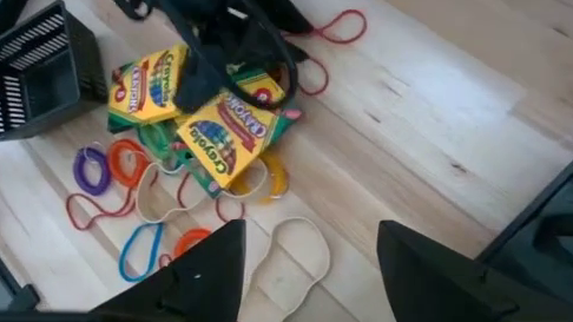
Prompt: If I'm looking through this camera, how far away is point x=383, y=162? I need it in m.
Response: I'd say 0.317 meters.

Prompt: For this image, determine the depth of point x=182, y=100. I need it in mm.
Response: About 344 millimeters from the camera.

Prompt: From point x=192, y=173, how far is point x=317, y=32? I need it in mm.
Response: Roughly 173 millimeters in a straight line.

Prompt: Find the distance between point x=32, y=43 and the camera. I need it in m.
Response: Its depth is about 0.431 meters.

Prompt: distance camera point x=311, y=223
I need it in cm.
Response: 33.3 centimeters from the camera.

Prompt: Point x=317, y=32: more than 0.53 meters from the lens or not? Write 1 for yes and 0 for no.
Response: 0

